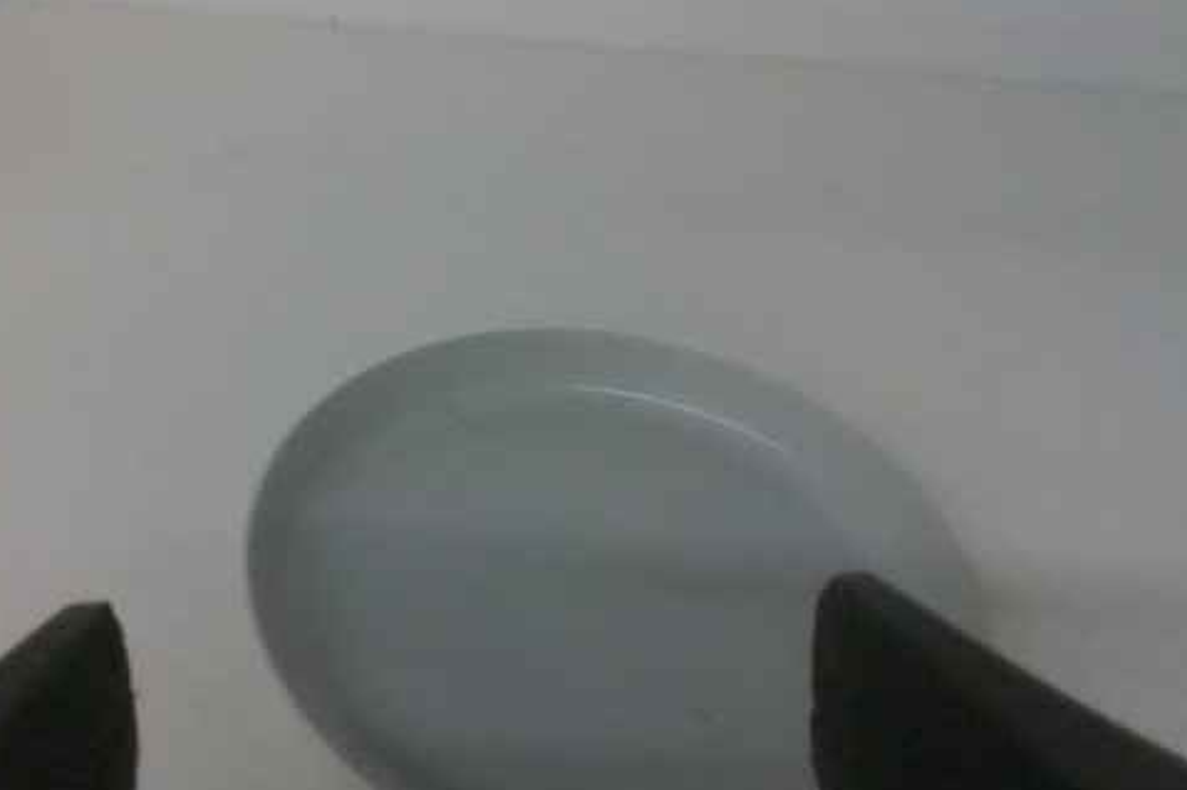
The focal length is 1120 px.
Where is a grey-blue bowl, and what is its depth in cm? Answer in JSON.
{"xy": [608, 565], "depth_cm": 29.8}
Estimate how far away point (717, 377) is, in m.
0.35
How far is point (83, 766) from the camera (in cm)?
10.1
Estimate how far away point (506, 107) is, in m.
0.53
